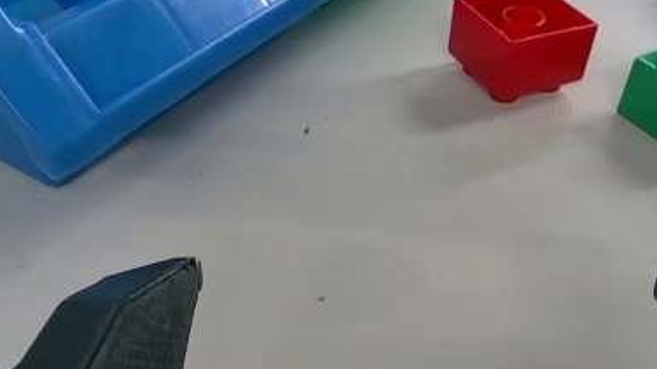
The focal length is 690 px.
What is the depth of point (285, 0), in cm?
18.6
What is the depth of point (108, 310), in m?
0.074
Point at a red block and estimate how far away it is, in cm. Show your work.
Position in the image: (519, 40)
Edges: (453, 54), (597, 29)
Size in pixels = sqrt((597 - 453)^2 + (54 - 29)^2) = 146 px
Real size ≈ 4.4 cm
Distance from the camera = focal length * real size / size in pixels = 690 * 4.4 / 146 = 20.8 cm
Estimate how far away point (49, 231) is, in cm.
16.6
